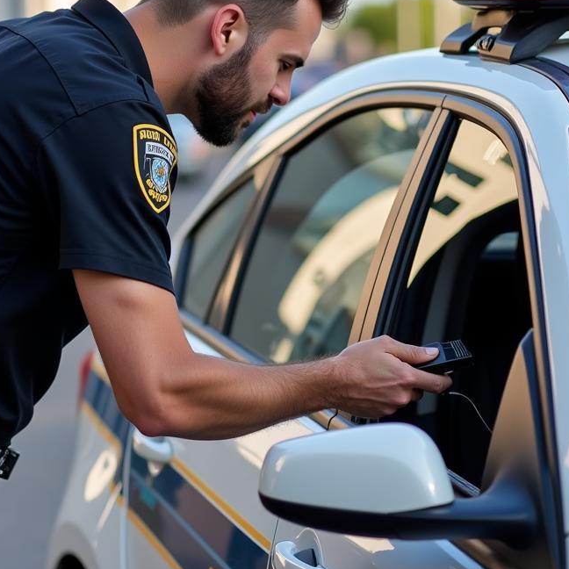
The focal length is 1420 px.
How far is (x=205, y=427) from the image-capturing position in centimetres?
197

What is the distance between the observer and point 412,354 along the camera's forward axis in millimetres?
1928

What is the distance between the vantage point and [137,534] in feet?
8.51

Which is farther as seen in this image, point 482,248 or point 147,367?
point 482,248

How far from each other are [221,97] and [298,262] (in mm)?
913

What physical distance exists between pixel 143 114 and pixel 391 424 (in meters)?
0.64

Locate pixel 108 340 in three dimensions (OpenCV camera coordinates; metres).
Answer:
(-0.24, 0.08, 1.92)

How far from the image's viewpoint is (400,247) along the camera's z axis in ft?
7.07

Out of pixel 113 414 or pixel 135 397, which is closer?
pixel 135 397

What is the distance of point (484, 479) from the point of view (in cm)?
167

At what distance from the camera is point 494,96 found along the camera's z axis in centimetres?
198

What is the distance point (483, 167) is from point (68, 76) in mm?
676

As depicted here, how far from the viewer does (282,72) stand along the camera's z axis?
2.35 m

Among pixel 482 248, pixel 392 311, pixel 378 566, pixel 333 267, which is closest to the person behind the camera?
pixel 378 566

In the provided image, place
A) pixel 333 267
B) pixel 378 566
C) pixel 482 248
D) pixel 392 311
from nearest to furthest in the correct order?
pixel 378 566
pixel 392 311
pixel 482 248
pixel 333 267

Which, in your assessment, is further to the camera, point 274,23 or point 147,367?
point 274,23

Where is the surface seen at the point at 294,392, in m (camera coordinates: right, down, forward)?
(0.01, 0.15, 1.95)

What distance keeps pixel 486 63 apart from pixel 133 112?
55 cm

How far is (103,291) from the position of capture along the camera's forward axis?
192 cm

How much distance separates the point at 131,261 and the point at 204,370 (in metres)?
0.18

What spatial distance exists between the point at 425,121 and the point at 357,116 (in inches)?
13.9

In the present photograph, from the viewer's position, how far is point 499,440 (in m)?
1.66

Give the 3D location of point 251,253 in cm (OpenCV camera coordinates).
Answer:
(-7, -6, 289)
